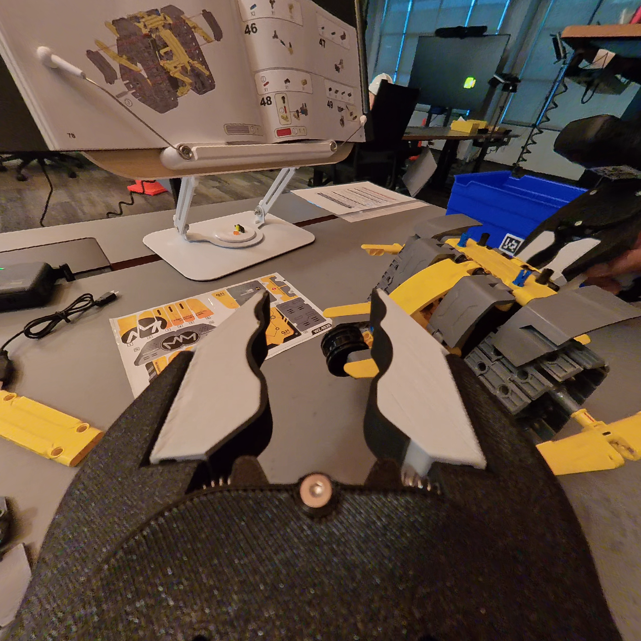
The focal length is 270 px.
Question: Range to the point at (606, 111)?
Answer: 158.5 inches

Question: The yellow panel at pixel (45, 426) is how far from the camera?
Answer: 7.0 inches

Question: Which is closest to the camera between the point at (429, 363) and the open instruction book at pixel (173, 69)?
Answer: the point at (429, 363)

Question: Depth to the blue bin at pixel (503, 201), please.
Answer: 16.7 inches

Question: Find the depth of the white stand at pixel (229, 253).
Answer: 15.2 inches

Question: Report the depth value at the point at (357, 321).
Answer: 7.7 inches

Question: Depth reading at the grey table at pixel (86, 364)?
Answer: 8.9 inches

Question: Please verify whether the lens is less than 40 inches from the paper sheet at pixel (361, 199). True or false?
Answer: true

